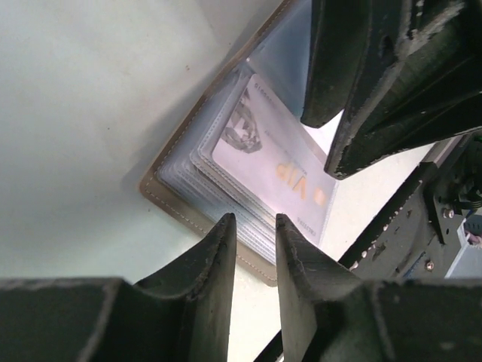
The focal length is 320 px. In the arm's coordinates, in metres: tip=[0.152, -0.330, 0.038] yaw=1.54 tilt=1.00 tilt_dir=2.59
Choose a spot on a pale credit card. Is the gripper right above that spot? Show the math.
Pale credit card: at (266, 152)
Going straight down, the gripper lands at: (242, 217)
Error right in the picture ~ 0.013 m
Error up in the picture ~ 0.031 m
Picture right, in the arm's axes = (cos(yaw), sin(yaw)) = (cos(1.54), sin(1.54)) = (0.031, 1.000)
Picture up, in the arm's axes = (-sin(yaw), cos(yaw)) = (-1.000, 0.031)
Move = error right * picture right + error up * picture up = 0.013 * (0.031, 1.000) + 0.031 * (-1.000, 0.031) = (-0.031, 0.014) m
Goal = tip + move = (0.152, -0.330) + (-0.031, 0.014) = (0.121, -0.316) m
Distance to move = sqrt((-0.031)**2 + 0.014**2) = 0.034 m
Lined up (within 0.02 m)? 0.034 >= 0.02, so no
